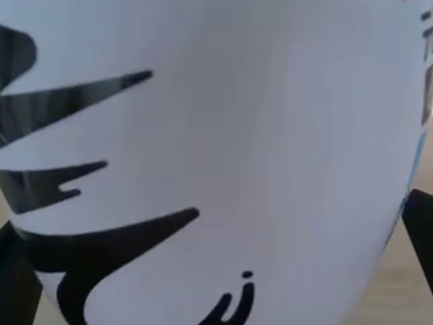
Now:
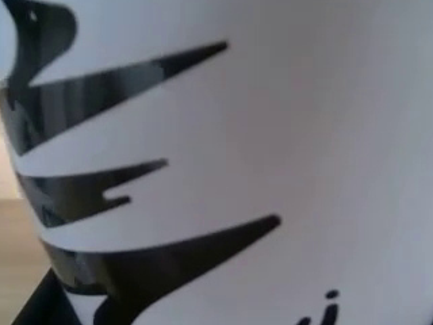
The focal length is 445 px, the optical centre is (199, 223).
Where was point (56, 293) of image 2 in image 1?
on the gripper
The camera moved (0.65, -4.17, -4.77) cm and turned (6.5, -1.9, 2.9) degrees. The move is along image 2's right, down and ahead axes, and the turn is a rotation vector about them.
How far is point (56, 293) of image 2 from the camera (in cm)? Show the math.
In image 1: it moves with the camera, so can't triangulate
Depth by eye ≈ 9.2 cm
